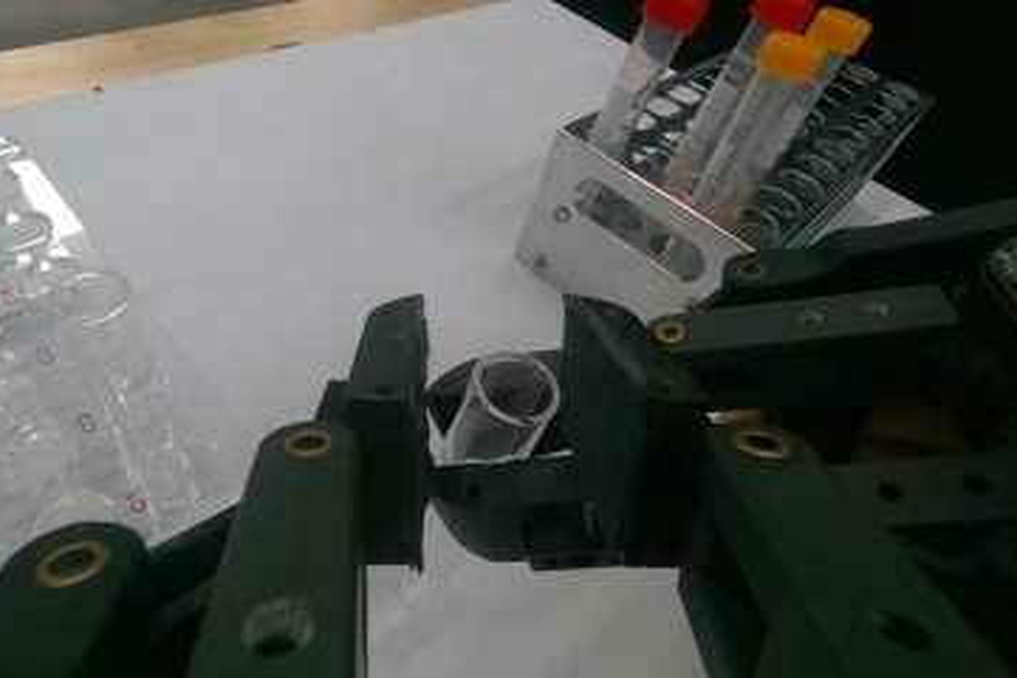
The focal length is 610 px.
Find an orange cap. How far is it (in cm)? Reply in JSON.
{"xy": [792, 55], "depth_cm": 21.8}
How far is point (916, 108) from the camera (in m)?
0.337
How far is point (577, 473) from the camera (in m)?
0.088
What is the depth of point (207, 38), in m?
0.448
